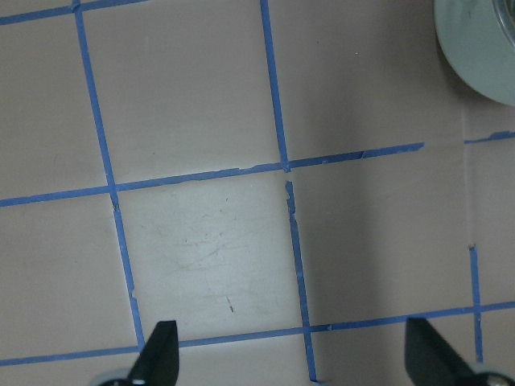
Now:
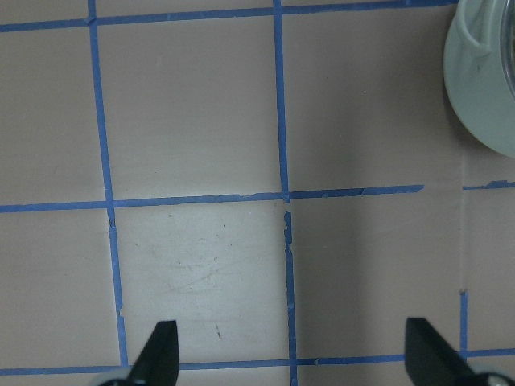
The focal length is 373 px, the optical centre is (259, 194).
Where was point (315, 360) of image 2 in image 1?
[329, 326]
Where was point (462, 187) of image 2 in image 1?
[463, 141]
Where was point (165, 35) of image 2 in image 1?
[150, 13]
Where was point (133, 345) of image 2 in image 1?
[147, 325]
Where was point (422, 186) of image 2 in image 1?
[423, 143]
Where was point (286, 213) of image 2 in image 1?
[288, 182]
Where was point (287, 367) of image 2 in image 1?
[301, 334]
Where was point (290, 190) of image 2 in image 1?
[289, 159]
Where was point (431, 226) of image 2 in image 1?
[435, 183]
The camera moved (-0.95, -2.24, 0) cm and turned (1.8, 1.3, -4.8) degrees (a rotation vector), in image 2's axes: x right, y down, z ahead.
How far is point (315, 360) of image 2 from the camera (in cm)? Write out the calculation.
Match in image 1: (329, 326)
Lens distortion: small
Without the rotation = (329, 326) rotated by (-1.8, -1.3, 4.8) degrees = (309, 344)
Shift in y = 344 - 360 = -16 px
Pixels from centre = 344 - 194 = 150 px
Depth = (focal length · move down - pixels from centre · move ahead) / shift = (373 · (-2.24) - 150 · 0) / (-16) = (-835.52 - 0) / (-16) = -835.52 / (-16) = 52.2 cm
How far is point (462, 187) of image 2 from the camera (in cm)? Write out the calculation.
Match in image 1: (463, 141)
Lens distortion: small
Without the rotation = (463, 141) rotated by (-1.8, -1.3, 4.8) degrees = (455, 170)
Shift in y = 170 - 187 = -17 px
Pixels from centre = 170 - 194 = -24 px
Depth = (focal length · move down - pixels from centre · move ahead) / shift = (373 · (-2.24) - (-24) · 0) / (-17) = (-835.52 - 0) / (-17) = -835.52 / (-17) = 49.1 cm
